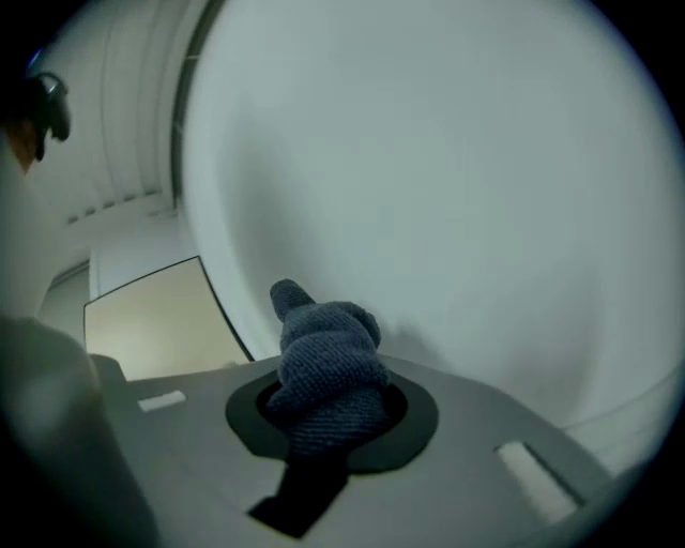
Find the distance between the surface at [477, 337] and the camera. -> 7.3 cm
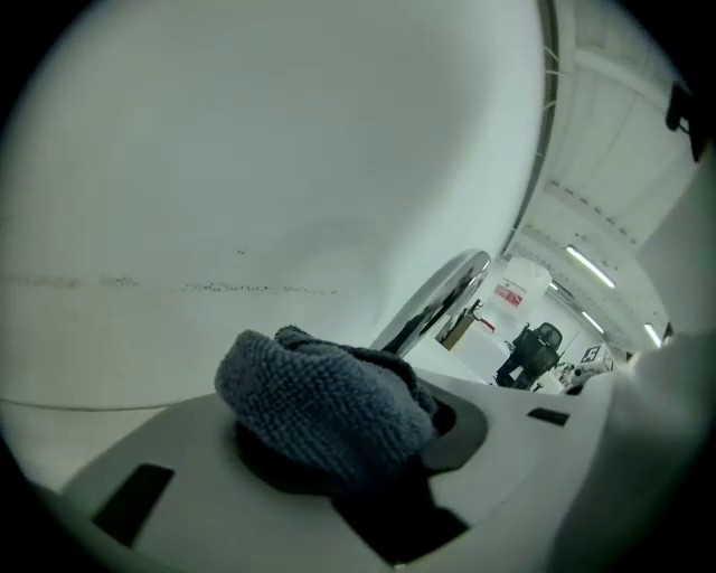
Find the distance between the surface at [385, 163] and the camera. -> 10.7 cm
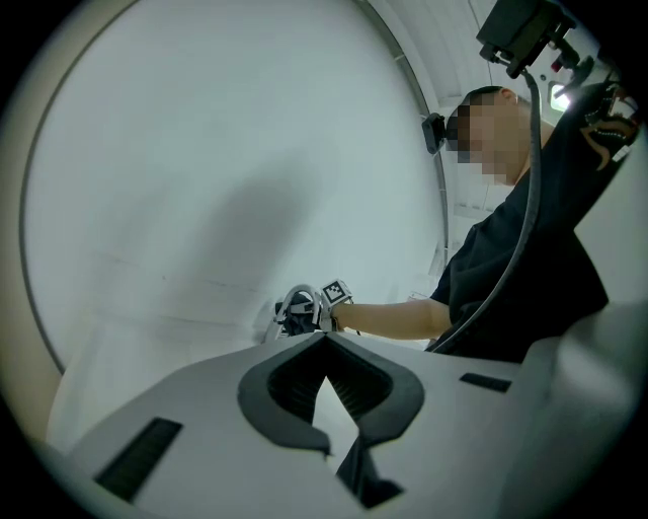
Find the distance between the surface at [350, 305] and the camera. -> 41.6 cm
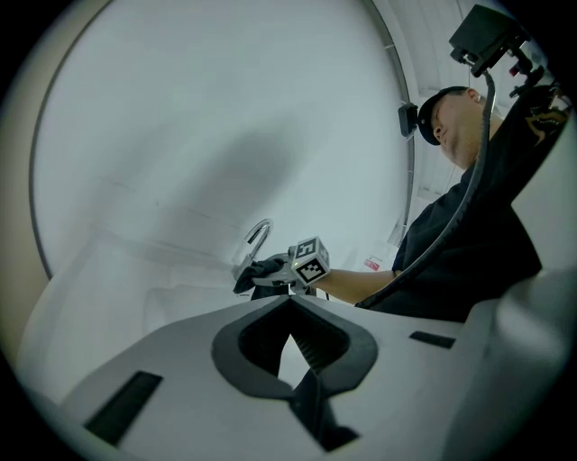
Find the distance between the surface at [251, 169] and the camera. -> 40.2 cm
